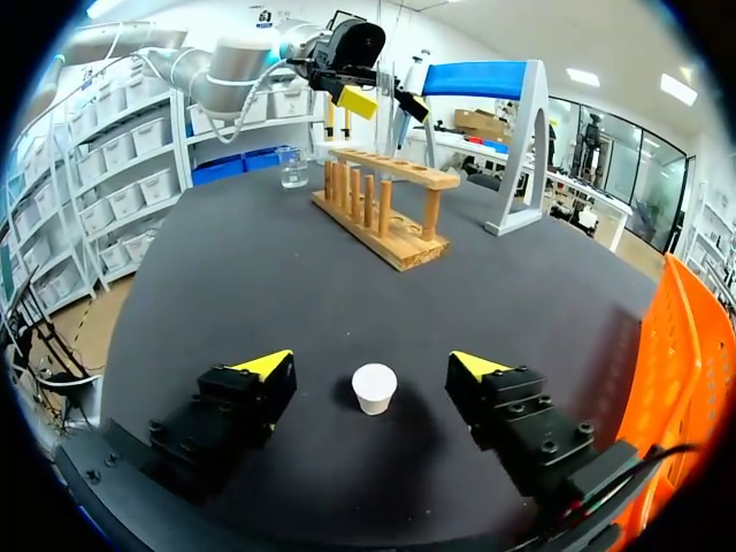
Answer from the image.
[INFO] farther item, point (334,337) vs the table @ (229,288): The table @ (229,288)
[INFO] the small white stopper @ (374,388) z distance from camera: 0.106 metres
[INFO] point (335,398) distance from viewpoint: 0.124 metres
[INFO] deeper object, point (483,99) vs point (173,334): Point (483,99)
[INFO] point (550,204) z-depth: 2.530 metres
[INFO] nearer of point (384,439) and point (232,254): Point (384,439)
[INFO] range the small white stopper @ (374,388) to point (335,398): 0.034 metres
